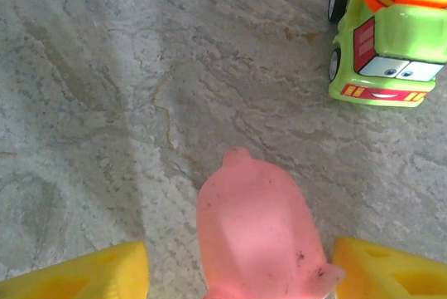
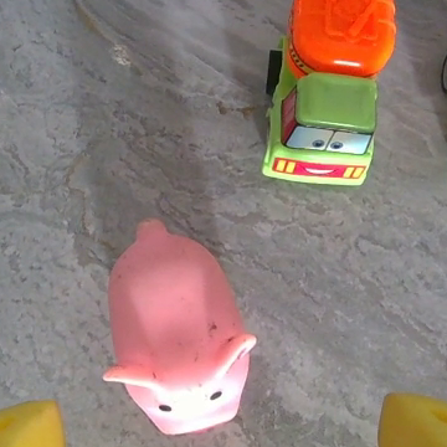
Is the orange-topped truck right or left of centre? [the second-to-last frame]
Right.
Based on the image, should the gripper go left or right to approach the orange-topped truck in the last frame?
Right.
